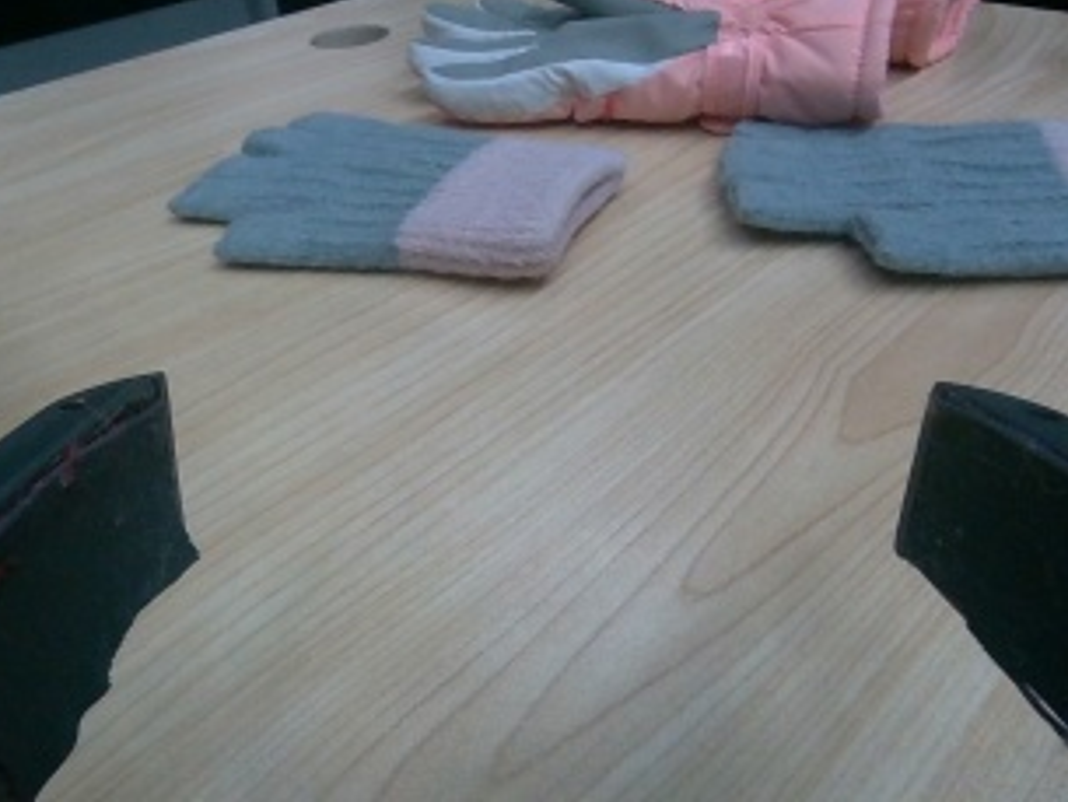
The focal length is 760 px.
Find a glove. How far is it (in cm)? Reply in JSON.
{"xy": [348, 194], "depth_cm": 27.3}
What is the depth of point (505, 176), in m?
0.263
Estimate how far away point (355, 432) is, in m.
0.190
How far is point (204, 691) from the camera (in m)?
0.139
